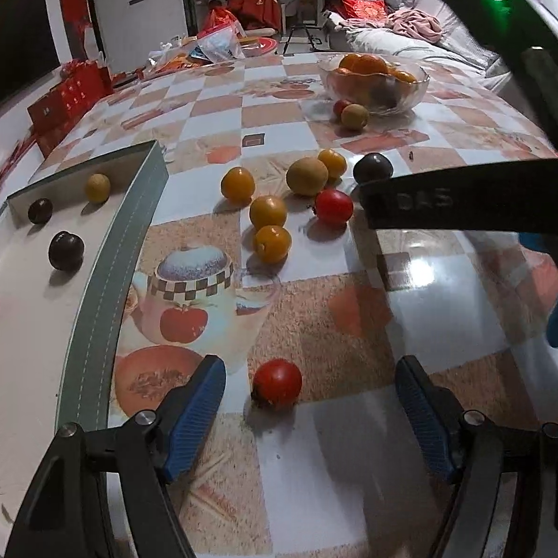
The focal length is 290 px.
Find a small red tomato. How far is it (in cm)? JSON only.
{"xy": [276, 383], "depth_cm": 10.3}
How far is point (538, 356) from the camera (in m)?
0.119
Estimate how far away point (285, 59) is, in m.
0.408
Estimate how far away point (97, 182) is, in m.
0.178
